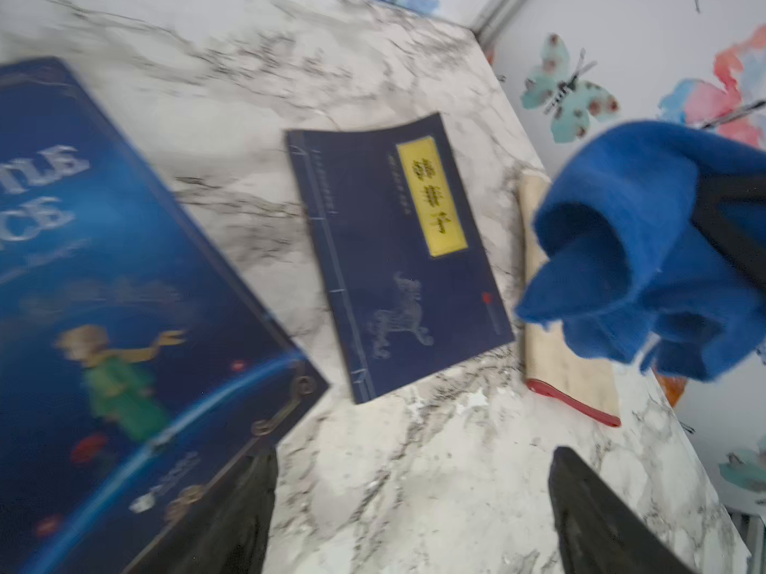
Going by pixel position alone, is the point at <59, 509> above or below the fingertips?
The point at <59, 509> appears below the fingertips in the frame.
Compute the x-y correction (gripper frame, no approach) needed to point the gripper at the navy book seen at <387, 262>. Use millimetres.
It's 10 millimetres left and 36 millimetres down.
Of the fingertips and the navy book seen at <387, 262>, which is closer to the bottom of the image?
The fingertips are closer to the bottom edge than the navy book seen at <387, 262>.
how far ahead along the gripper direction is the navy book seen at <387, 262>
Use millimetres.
Looks like 167 millimetres.
